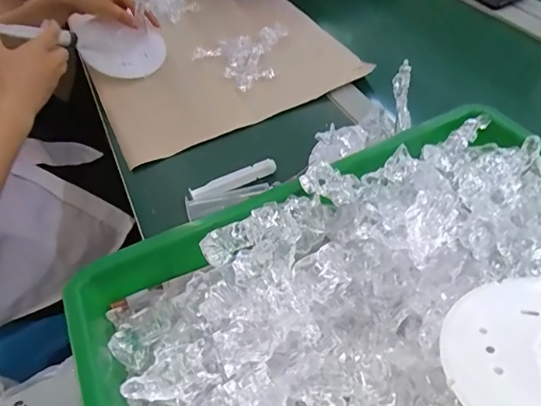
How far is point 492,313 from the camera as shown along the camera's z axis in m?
0.309

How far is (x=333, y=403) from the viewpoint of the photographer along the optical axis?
0.311 m

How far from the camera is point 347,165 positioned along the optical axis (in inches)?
15.63

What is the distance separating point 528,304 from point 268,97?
40.9 centimetres

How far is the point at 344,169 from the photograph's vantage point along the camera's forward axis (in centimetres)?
39.5

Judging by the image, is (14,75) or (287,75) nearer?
(14,75)

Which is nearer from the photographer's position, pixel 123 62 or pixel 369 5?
pixel 123 62

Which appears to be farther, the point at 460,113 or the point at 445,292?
the point at 460,113

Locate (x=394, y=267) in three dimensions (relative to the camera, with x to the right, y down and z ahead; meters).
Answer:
(0.097, 0.051, 0.352)

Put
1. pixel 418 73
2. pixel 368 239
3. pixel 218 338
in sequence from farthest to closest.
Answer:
pixel 418 73 > pixel 368 239 > pixel 218 338

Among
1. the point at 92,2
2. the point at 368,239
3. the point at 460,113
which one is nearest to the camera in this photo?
the point at 368,239

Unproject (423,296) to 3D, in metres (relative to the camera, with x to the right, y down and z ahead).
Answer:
(0.115, 0.071, 0.339)

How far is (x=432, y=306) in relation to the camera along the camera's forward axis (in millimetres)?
338

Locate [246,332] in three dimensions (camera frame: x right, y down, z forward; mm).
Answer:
(-17, 92, 317)

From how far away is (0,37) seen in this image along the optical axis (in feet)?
1.858

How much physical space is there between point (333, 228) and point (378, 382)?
0.124 metres

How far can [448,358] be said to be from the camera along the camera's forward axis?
29.2 cm

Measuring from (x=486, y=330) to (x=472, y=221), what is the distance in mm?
86

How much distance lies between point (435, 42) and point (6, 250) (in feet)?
2.733

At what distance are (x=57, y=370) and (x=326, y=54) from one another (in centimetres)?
57.8

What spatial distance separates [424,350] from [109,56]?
60.1 centimetres

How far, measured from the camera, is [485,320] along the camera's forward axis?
1.003ft

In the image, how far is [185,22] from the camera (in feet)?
2.491
